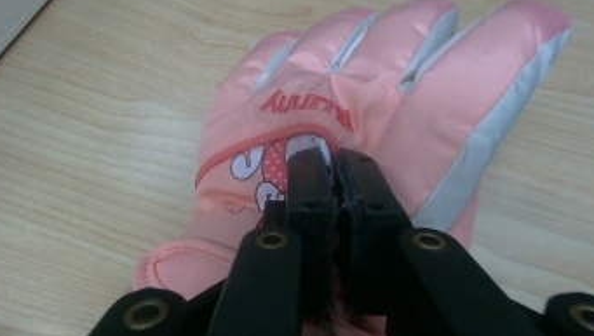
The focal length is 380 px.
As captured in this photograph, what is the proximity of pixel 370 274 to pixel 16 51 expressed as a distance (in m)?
0.23

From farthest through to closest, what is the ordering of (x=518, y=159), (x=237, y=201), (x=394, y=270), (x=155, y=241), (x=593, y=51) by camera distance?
(x=593, y=51) → (x=518, y=159) → (x=155, y=241) → (x=237, y=201) → (x=394, y=270)

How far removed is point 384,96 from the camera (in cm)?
11.6

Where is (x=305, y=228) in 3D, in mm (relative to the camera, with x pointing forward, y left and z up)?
(79, -2, -13)

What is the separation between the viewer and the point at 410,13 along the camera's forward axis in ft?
0.42

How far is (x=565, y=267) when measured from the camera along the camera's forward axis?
6.70 inches

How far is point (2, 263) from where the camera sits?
0.16m

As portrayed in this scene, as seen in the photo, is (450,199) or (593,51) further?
(593,51)

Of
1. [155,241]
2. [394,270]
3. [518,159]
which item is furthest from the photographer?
[518,159]

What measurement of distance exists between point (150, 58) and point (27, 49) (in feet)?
0.23

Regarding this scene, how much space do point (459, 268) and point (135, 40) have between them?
0.21 meters

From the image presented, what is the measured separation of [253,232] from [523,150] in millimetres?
173

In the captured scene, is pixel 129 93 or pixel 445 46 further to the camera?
pixel 129 93

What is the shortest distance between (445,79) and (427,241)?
56mm

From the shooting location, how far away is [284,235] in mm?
74

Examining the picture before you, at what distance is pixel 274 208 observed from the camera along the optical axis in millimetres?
95

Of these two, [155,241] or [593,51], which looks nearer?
[155,241]

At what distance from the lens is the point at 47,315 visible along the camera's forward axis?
0.15m

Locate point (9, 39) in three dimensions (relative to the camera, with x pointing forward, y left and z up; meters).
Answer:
(0.208, 0.162, 0.073)

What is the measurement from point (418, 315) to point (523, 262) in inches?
5.33

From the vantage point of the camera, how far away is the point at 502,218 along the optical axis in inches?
7.03

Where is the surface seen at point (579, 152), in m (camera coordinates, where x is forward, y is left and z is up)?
(0.195, -0.144, 0.008)

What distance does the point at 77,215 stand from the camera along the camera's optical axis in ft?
0.56
